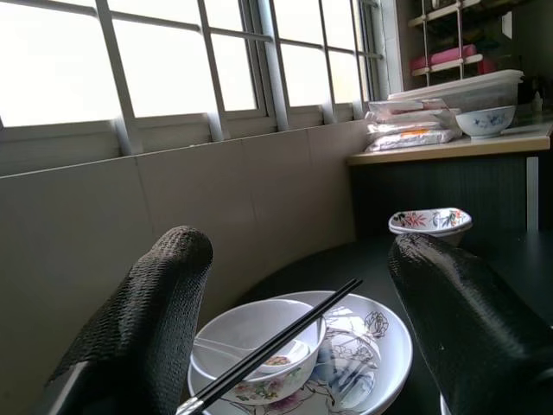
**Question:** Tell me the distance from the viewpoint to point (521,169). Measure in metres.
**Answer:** 0.657 m

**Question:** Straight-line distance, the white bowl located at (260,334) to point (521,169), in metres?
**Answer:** 0.586 m

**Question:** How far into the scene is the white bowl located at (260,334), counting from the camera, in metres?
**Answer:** 0.391 m

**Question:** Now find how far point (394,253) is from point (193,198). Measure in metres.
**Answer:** 0.451 m

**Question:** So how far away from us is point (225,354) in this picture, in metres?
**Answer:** 0.353 m

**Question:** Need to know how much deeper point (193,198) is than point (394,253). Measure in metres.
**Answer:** 0.422 m

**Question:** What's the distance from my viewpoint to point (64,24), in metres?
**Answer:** 0.465 m

